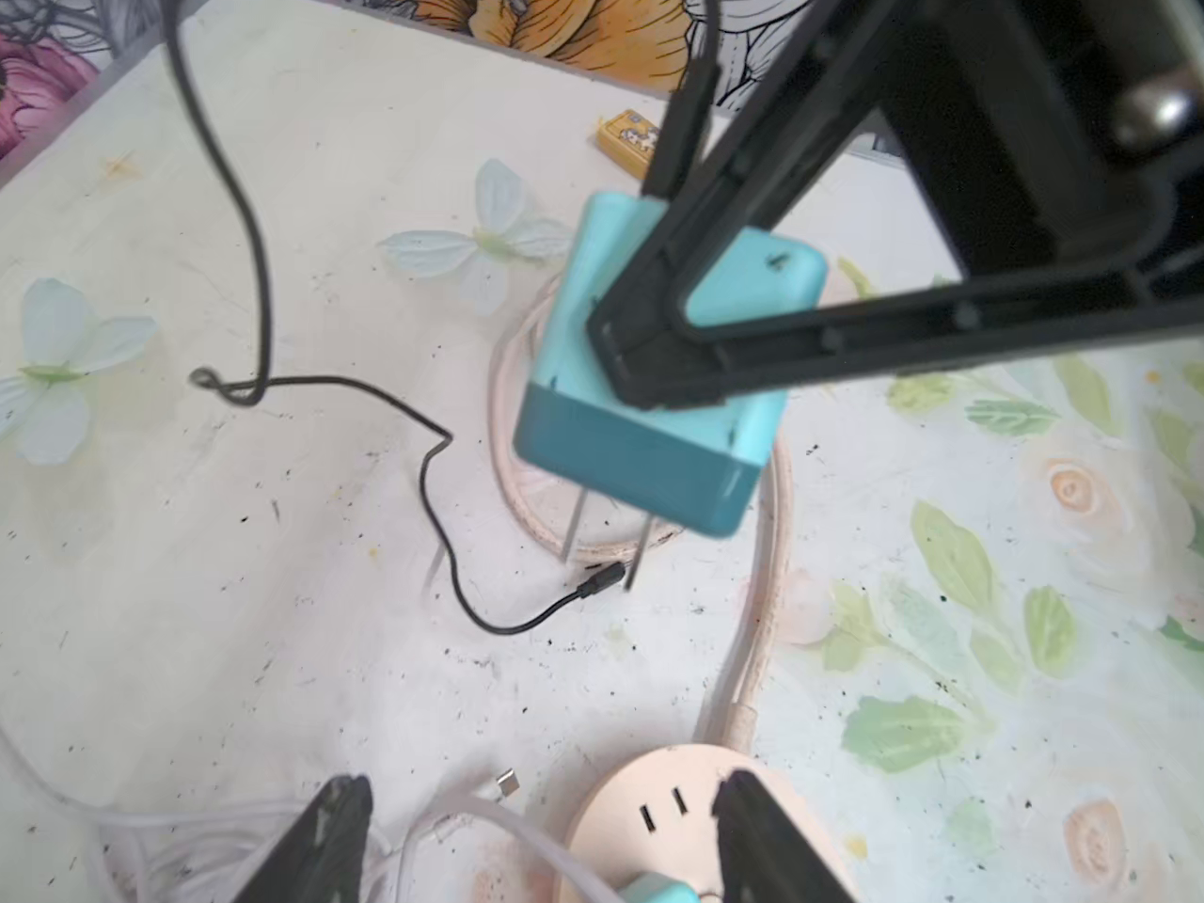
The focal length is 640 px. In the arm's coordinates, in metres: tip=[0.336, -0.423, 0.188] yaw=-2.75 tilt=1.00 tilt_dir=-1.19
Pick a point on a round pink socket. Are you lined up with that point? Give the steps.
Round pink socket: at (630, 789)
Going straight down, the gripper lands at: (533, 842)
Offset right in the image ≈ 0.034 m
Offset up in the image ≈ 0.014 m
Image right, in the arm's axes = (cos(yaw), sin(yaw)) = (cos(-2.75), sin(-2.75)) = (-0.924, -0.382)
Image up, in the arm's axes = (-sin(yaw), cos(yaw)) = (0.382, -0.924)
Move = offset right × image right + offset up × image up = 0.034 × (-0.924, -0.382) + 0.014 × (0.382, -0.924) = (-0.026, -0.026) m
New position = tip + move = (0.336, -0.423) + (-0.026, -0.026) = (0.310, -0.449) m
Length of the move = √((-0.026)² + (-0.026)²) = 0.037 m
Lined up (within 0.02 m)? 0.037 ≥ 0.02, so no
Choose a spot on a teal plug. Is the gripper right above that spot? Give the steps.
Teal plug: at (639, 455)
Going straight down, the gripper lands at: (533, 842)
Offset right in the image ≈ 0.016 m
Offset up in the image ≈ 0.046 m
Image right, in the arm's axes = (cos(yaw), sin(yaw)) = (cos(-2.75), sin(-2.75)) = (-0.924, -0.382)
Image up, in the arm's axes = (-sin(yaw), cos(yaw)) = (0.382, -0.924)
Move = offset right × image right + offset up × image up = 0.016 × (-0.924, -0.382) + 0.046 × (0.382, -0.924) = (0.003, -0.049) m
New position = tip + move = (0.336, -0.423) + (0.003, -0.049) = (0.339, -0.472) m
Length of the move = √(0.003² + (-0.049)²) = 0.049 m
Lined up (within 0.02 m)? 0.049 ≥ 0.02, so no
